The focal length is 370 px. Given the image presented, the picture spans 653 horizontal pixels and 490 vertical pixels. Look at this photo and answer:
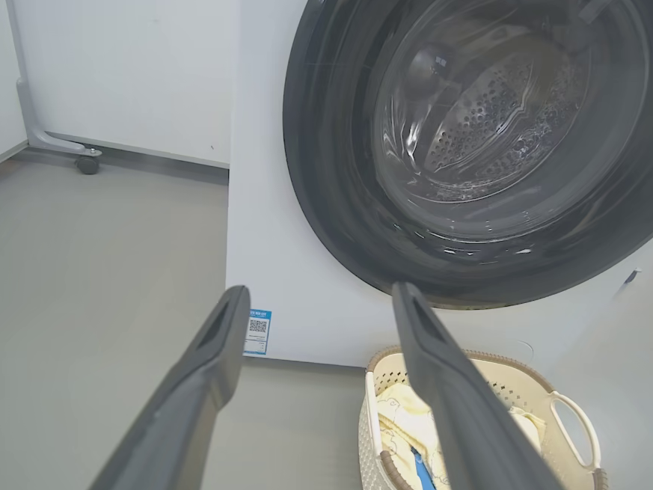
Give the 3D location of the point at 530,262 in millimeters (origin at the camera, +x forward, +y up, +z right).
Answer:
(472, -23, 259)

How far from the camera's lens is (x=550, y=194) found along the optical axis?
1.583 feet

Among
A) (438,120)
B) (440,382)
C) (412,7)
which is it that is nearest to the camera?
(440,382)

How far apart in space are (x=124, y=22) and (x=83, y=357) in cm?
71.8

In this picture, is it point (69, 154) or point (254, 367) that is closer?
point (254, 367)

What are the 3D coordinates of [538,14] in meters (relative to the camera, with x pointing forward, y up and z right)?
(0.384, 0.240, 0.219)

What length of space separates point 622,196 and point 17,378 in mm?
841

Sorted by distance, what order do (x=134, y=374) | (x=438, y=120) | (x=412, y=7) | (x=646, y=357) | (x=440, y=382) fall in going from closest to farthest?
(x=440, y=382)
(x=412, y=7)
(x=438, y=120)
(x=134, y=374)
(x=646, y=357)

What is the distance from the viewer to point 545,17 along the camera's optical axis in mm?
385

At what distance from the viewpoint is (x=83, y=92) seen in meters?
0.87

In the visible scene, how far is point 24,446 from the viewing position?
43.5 cm

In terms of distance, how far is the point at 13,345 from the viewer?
1.770ft

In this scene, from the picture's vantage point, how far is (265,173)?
0.42 meters

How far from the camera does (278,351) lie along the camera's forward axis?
0.60 m

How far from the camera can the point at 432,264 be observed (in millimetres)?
468

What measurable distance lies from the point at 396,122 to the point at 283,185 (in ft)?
0.52

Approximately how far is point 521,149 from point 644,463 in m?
0.61

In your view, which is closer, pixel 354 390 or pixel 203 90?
pixel 354 390

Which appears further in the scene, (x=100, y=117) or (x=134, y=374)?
(x=100, y=117)

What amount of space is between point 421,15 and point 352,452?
55.7 centimetres

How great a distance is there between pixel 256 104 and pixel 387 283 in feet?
0.87

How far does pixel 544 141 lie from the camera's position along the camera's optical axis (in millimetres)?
471

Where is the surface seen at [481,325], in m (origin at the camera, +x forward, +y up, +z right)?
(0.584, -0.128, 0.244)
